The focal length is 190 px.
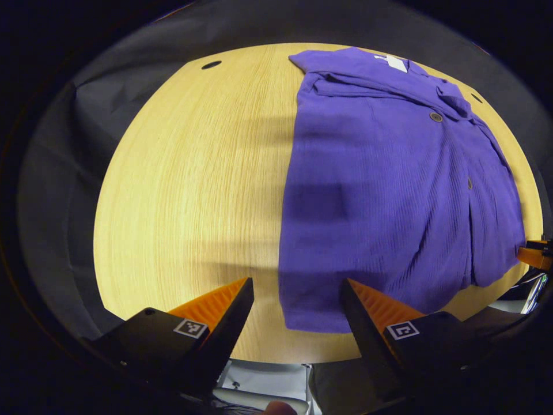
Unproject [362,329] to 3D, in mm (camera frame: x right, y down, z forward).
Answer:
(45, 76, 71)

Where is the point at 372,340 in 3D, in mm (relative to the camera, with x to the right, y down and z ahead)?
(43, 72, 56)

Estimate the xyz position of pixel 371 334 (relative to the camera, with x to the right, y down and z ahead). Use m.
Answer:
(0.044, 0.069, 0.059)

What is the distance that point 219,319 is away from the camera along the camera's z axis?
3.00 inches

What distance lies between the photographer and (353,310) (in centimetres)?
9.5

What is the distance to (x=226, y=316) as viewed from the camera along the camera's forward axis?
0.081 metres

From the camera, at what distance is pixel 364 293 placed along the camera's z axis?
0.098m

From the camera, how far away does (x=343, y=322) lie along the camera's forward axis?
124 millimetres

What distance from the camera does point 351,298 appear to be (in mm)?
103

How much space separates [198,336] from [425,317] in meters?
0.107

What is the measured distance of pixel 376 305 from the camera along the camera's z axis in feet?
0.268

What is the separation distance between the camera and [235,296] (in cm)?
10.3

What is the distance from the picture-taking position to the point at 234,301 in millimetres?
98
